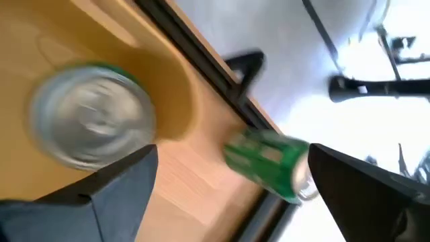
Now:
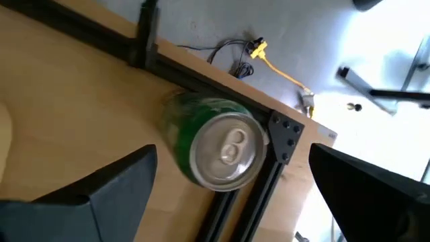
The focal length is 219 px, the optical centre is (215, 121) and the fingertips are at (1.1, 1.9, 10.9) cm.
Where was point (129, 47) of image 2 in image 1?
[232, 90]
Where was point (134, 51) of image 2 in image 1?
[236, 94]
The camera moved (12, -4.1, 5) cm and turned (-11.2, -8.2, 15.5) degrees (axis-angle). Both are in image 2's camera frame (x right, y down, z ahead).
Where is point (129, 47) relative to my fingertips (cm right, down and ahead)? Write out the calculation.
In image 1: (232, 90)
Lens distortion: small
With the camera's turn undone = (232, 90) rotated by (11.2, 8.2, -15.5) degrees = (250, 36)
Parallax in x = 250 - 129 = 121 px
Pixels from centre = 250 - 215 = 35 px
Depth = (focal length · move right - pixels from centre · move ahead) / parallax = (219 · 12 - 35 · 5) / 121 = (2628 - 175) / 121 = 2453 / 121 = 20.3 cm
Right of the camera = (x - centre x) · depth / focal length = (129 - 215) · 20.3 / 219 = -8.0 cm
Down from the camera = (y - centre y) · depth / focal length = (47 - 121) · 20.3 / 219 = -6.9 cm
From the fingertips = (right, down, depth) - fingertips = (-8.0, -6.9, 20.3) - (1.1, 1.9, 10.9) = (-9.1, -8.8, 9.4) cm
Between the fingers? no
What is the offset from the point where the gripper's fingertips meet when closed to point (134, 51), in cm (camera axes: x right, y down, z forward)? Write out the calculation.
In image 1: (236, 94)
Lens distortion: small
With the camera's turn undone = (236, 94) rotated by (11.2, 8.2, -15.5) degrees = (255, 39)
Parallax in x = 255 - 134 = 121 px
Pixels from centre = 255 - 215 = 40 px
Depth = (focal length · move right - pixels from centre · move ahead) / parallax = (219 · 12 - 40 · 5) / 121 = (2628 - 200) / 121 = 2428 / 121 = 20.1 cm
Right of the camera = (x - centre x) · depth / focal length = (134 - 215) · 20.1 / 219 = -7.4 cm
Down from the camera = (y - centre y) · depth / focal length = (51 - 121) · 20.1 / 219 = -6.4 cm
From the fingertips = (right, down, depth) - fingertips = (-7.4, -6.4, 20.1) - (1.1, 1.9, 10.9) = (-8.5, -8.3, 9.2) cm
Between the fingers? no
